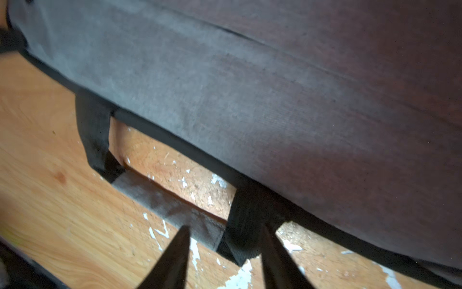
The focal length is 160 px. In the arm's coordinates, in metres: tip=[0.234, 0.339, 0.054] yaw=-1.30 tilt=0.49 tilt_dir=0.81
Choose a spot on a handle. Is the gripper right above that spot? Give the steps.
Handle: at (160, 200)
Going straight down, the gripper lands at: (233, 221)
Gap right in the image ≈ -0.068 m
Gap up in the image ≈ 0.000 m
Image right, in the arm's axes = (cos(yaw), sin(yaw)) = (cos(-1.30), sin(-1.30)) = (0.267, -0.964)
Image up, in the arm's axes = (-sin(yaw), cos(yaw)) = (0.964, 0.267)
Move = gap right * image right + gap up * image up = -0.068 * (0.267, -0.964) + 0.000 * (0.964, 0.267) = (-0.018, 0.066) m
New position = tip + move = (0.234, 0.339) + (-0.018, 0.066) = (0.216, 0.405) m
Length of the move = sqrt((-0.018)^2 + 0.066^2) = 0.068 m
Lined up (within 0.02 m)? 0.068 >= 0.02, so no
